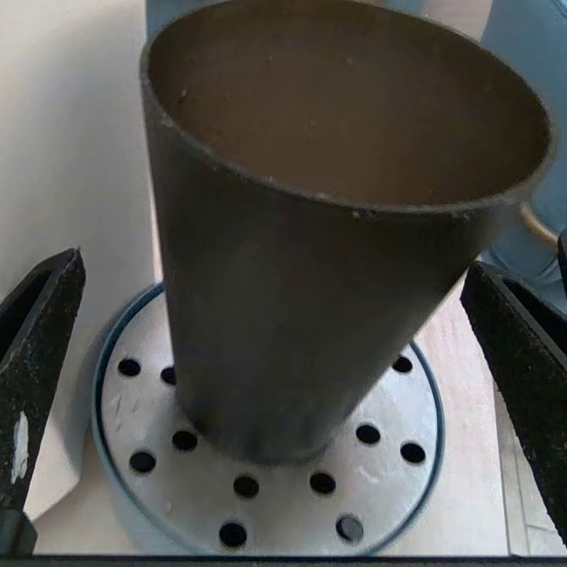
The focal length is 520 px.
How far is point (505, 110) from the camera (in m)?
0.106
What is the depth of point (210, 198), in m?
0.085
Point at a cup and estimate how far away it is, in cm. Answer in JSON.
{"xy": [305, 314], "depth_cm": 9.7}
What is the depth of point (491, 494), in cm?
21.4
